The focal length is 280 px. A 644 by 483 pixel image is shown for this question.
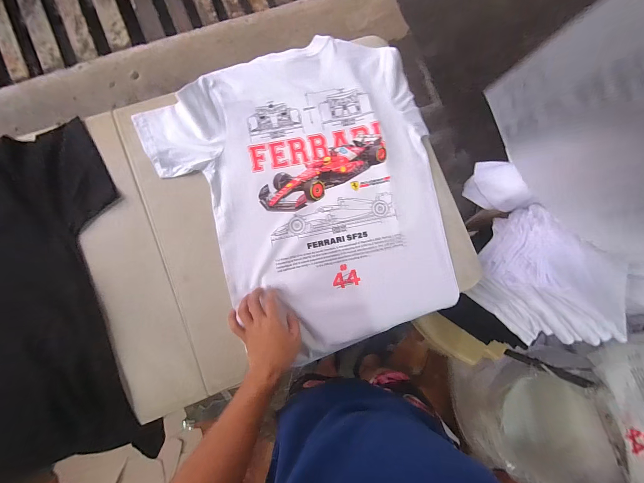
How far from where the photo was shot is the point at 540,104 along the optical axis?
0.525m

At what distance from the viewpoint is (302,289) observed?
0.560m

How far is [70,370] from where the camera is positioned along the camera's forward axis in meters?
0.490

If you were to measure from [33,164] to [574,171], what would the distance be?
103.2 cm

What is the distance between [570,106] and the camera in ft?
1.615

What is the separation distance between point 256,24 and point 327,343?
5.441 feet

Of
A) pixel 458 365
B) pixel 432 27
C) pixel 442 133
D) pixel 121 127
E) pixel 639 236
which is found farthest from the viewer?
pixel 432 27

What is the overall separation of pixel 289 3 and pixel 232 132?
1405mm

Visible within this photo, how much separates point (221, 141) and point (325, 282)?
360mm

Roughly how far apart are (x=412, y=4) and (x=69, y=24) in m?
1.831

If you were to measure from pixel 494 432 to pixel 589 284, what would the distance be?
0.759 meters

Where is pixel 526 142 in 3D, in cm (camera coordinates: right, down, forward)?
(41.7, -20.3, 56.7)

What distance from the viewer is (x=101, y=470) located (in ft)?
3.883

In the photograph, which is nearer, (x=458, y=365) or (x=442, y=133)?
(x=458, y=365)

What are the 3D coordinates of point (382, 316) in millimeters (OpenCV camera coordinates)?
(126, 154, 572)

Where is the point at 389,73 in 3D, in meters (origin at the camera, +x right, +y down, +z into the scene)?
(0.149, -0.372, 0.614)

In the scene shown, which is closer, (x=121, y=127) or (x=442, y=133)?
(x=121, y=127)

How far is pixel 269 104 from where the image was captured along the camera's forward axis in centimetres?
59.5

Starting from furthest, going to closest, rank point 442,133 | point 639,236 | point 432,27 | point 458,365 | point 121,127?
point 432,27, point 442,133, point 458,365, point 121,127, point 639,236

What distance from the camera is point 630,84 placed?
42.8 cm

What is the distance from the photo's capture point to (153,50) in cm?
140.9

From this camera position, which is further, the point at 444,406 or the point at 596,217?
the point at 444,406

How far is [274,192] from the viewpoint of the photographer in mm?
575
